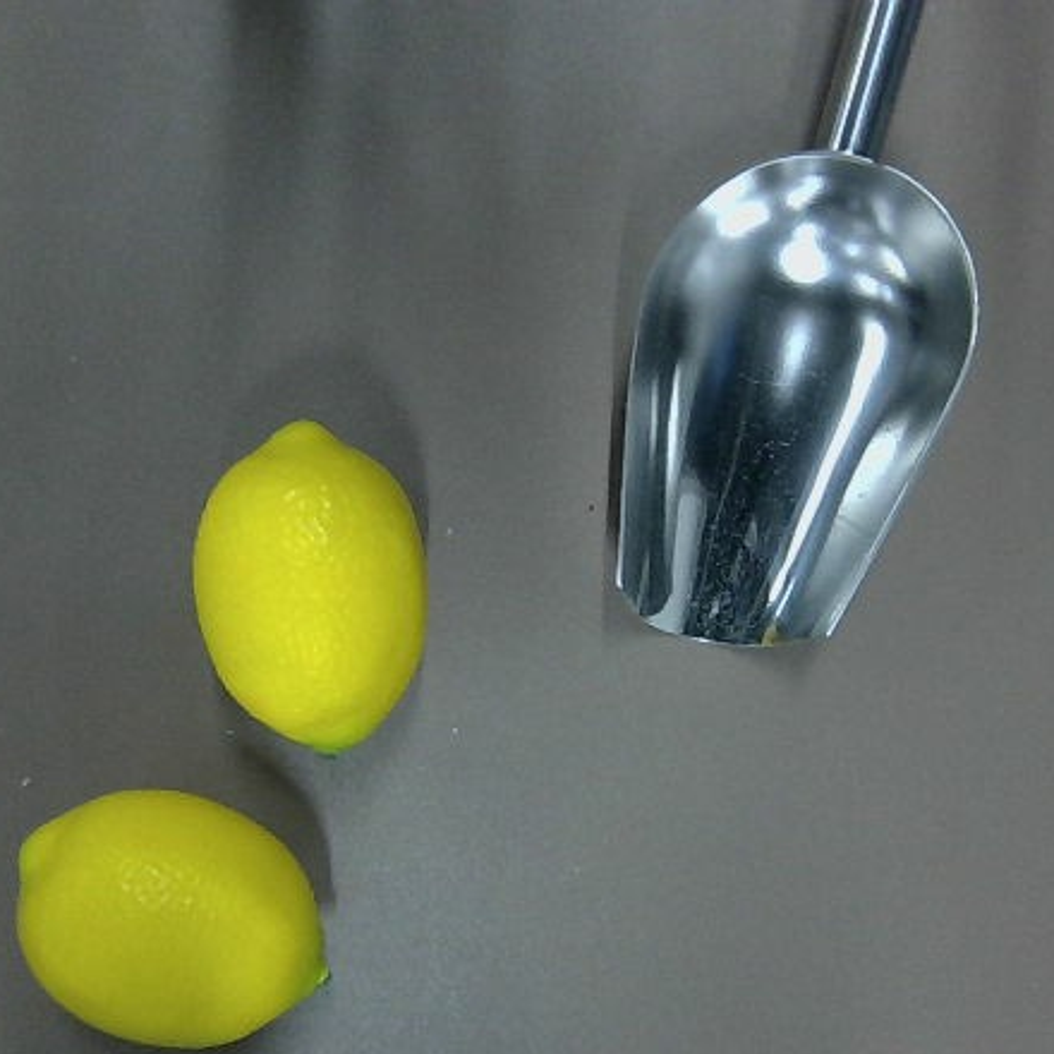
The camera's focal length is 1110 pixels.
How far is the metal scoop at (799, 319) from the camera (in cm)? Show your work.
Physical size ≈ 9.6 cm
Edge pixels: (659, 255), (955, 391)
Size in the image = √((955 - 659)² + (391 - 255)²) = 326 px
Distance from the camera = focal length · physical size / size in the image = 1110 · 9.6 / 326 = 32.7 cm
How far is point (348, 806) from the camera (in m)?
0.358
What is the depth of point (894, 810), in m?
0.373
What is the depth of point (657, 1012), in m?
0.372
